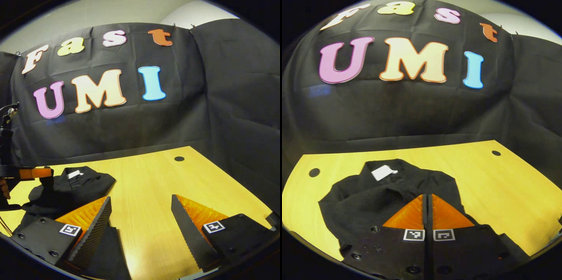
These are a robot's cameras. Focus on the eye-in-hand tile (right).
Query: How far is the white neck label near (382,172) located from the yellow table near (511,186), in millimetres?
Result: 421 millimetres
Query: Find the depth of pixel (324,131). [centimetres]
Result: 51.0 centimetres
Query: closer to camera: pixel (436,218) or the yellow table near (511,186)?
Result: Pixel (436,218)
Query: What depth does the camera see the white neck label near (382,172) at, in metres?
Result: 0.351 metres
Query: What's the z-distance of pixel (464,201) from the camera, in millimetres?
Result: 269 millimetres
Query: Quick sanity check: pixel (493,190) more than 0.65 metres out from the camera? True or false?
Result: False
